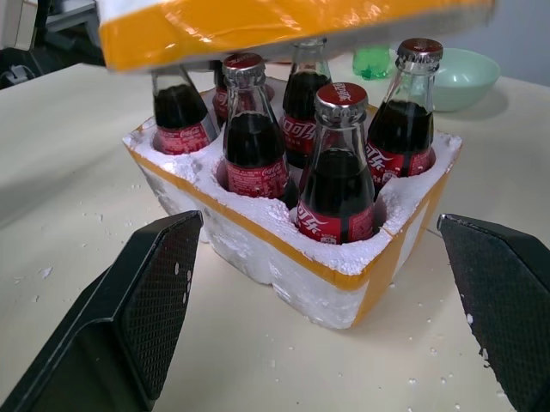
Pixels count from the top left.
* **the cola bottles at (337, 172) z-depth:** 0.19m.
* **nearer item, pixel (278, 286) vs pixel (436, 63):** Pixel (436, 63).
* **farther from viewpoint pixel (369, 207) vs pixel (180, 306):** Pixel (369, 207).
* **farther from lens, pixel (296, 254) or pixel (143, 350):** Pixel (296, 254).
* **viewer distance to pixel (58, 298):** 0.32m.
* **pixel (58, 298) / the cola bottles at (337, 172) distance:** 0.29m.
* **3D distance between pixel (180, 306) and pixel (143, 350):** 0.02m.
